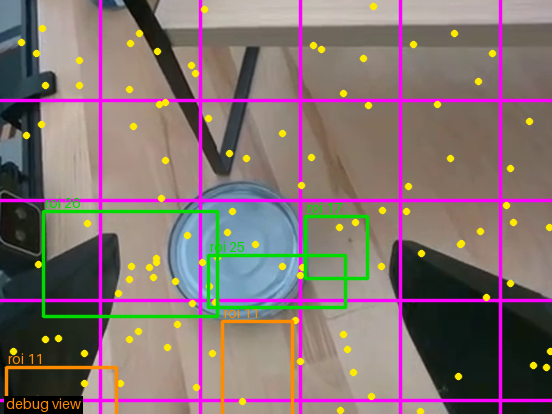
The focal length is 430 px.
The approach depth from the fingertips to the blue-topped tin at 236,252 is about 12.8 centimetres.
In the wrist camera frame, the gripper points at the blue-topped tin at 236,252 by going down.
